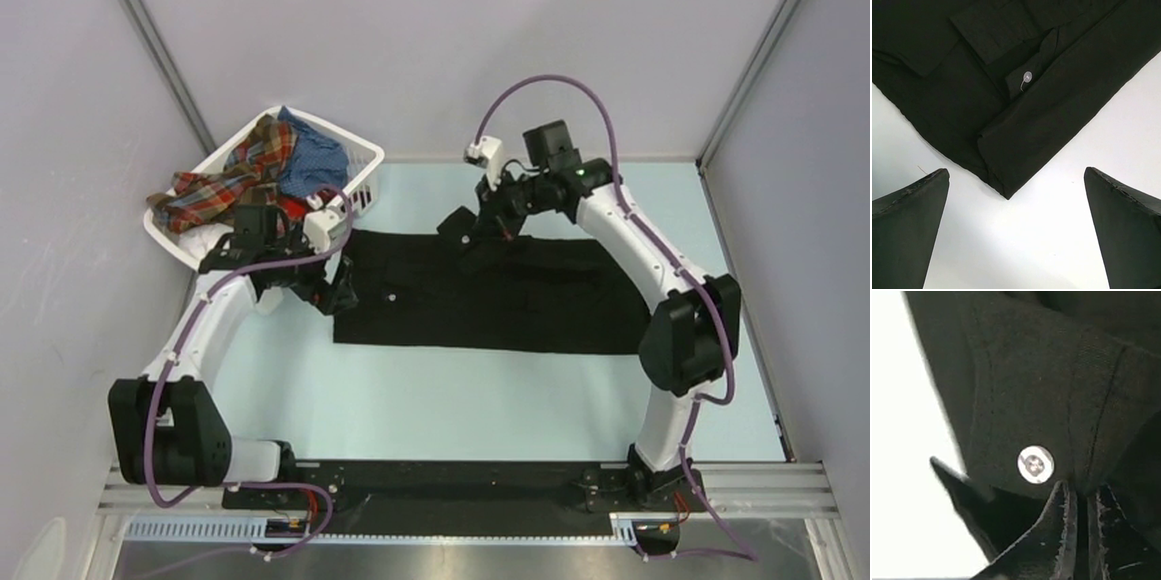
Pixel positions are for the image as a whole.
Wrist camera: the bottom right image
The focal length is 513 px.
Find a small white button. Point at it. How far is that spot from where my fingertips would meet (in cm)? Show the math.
Where the fingertips would meet: pixel (1084, 484), depth: about 14.9 cm
Small white button: pixel (1036, 465), depth: about 15.5 cm
Forward = object depth - fingertip depth = 15.5 - 14.9 = 0.6 cm
Right of the fingertips: about -1.4 cm
Down from the fingertips: about -0.5 cm
Total distance = sqrt(forward^2 + right^2 + down^2) = sqrt(0.6^2 + (-1.4)^2 + (-0.5)^2) = 1.6 cm
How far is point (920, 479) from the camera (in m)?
0.395
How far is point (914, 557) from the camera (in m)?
0.392
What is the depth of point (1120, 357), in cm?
13.7
